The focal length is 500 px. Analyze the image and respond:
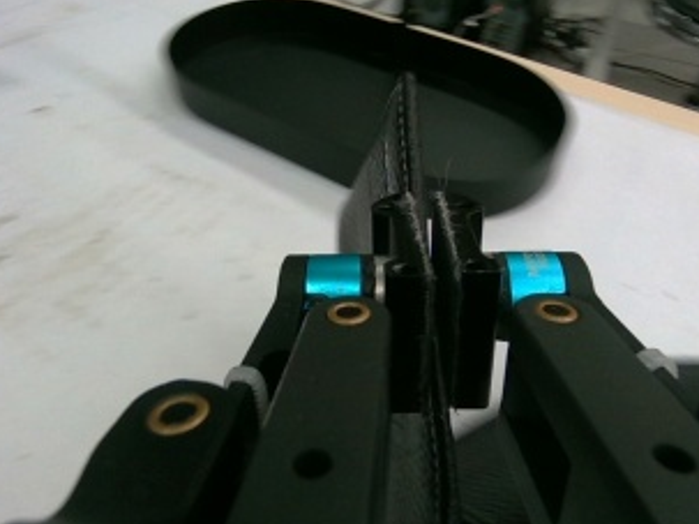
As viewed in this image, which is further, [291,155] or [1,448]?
[291,155]

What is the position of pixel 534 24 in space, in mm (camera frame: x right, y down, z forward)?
(607, -780, 1603)

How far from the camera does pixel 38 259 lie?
0.868 feet

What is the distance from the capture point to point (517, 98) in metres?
0.347

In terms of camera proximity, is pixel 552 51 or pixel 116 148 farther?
pixel 552 51

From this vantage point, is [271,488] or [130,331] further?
[130,331]

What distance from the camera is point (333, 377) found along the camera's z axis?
2.48 inches

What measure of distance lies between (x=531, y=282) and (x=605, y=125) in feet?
1.037

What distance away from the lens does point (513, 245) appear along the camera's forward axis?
0.268 metres

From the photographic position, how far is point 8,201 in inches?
11.61

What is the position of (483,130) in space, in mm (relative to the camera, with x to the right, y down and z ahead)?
(92, -90, 340)

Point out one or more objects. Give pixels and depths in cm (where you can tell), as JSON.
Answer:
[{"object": "black oval tray", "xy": [241, 68], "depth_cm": 39.8}, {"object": "wallet", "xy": [393, 171]}]

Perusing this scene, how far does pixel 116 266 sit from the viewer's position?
261 mm

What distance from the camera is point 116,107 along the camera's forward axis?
1.186 ft

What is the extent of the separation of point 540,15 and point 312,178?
5.422 ft

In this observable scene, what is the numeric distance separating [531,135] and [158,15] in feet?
1.167

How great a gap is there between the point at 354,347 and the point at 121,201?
0.868 feet

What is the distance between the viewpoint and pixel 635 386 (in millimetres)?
58
